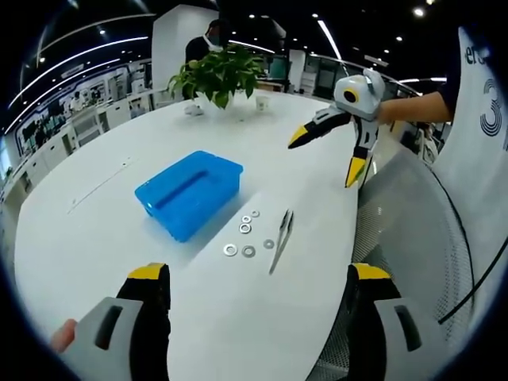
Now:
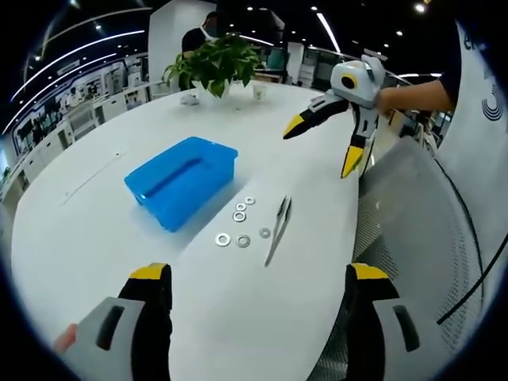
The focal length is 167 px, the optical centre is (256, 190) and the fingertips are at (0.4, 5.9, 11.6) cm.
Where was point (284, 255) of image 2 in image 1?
[287, 265]
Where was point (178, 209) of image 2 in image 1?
[187, 221]
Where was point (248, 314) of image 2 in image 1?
[253, 318]
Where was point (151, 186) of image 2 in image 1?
[160, 198]
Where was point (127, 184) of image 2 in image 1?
[137, 196]
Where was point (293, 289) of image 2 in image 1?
[295, 295]
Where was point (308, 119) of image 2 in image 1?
[312, 130]
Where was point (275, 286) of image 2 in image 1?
[278, 293]
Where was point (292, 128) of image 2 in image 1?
[296, 138]
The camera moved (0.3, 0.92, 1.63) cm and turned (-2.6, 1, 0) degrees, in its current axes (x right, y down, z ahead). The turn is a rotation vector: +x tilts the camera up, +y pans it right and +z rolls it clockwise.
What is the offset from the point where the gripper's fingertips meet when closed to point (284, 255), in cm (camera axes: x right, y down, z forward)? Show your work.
Same point in image 1: (287, 265)
Lens distortion: small
With the camera's turn undone = (287, 265) rotated by (2.6, -1, 0) degrees = (283, 256)
Disparity in x = 283 - 284 = -1 px, too small to triangulate
Depth by eye ≈ 20.2 cm
Right of the camera ≈ 3.6 cm
Down from the camera ≈ 8.4 cm
Offset = (right, down, depth) - fingertips = (3.6, 8.4, 20.2) - (0.4, 5.9, 11.6) = (3.2, 2.5, 8.6) cm
Between the fingers? no
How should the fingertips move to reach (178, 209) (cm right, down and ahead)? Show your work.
Same point in image 1: (187, 221)
Lens distortion: small
With the camera's turn undone = (187, 221) rotated by (2.6, -1, 0) degrees = (184, 213)
Disparity in x = 184 - 178 = 6 px, too small to triangulate
Depth by eye ≈ 20.3 cm
Right of the camera ≈ -10.4 cm
Down from the camera ≈ 2.5 cm
Offset = (right, down, depth) - fingertips = (-10.4, 2.5, 20.3) - (0.4, 5.9, 11.6) = (-10.8, -3.4, 8.7) cm
Between the fingers? no
